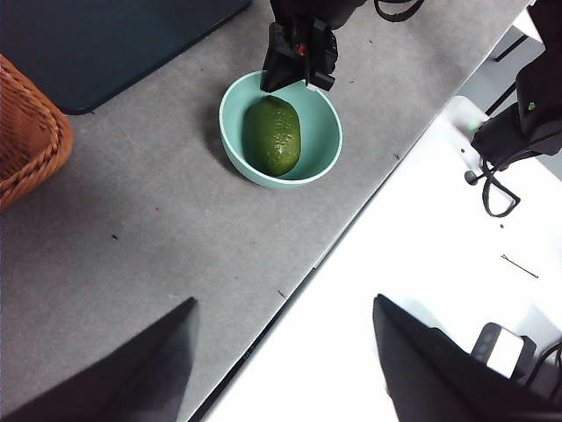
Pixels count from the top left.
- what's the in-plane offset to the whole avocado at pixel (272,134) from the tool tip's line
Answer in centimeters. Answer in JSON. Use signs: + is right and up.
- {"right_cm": -1.5, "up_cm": 0.9}
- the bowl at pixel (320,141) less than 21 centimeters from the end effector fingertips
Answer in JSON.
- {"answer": false}
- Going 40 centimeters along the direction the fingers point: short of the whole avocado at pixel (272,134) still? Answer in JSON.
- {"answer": false}
